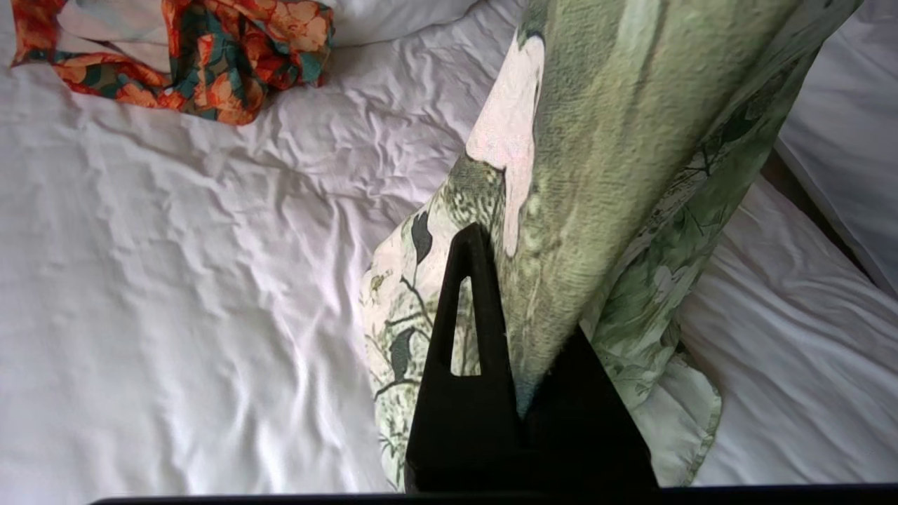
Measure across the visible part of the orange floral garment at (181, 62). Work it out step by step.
Physical size ≈ 44.3 cm
Edges: (13, 62), (325, 62)
Size in the image = 325 − 13 = 312 px
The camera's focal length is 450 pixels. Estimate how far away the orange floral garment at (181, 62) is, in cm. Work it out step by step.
Distance from the camera = focal length × physical size ÷ size in the image = 450 × 44.3 ÷ 312 = 63.9 cm
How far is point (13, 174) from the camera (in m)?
0.560
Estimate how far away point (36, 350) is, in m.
0.458
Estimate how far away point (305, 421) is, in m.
0.458
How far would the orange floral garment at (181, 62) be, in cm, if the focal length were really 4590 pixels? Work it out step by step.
Distance from the camera = focal length × physical size ÷ size in the image = 4590 × 44.3 ÷ 312 = 651.7 cm
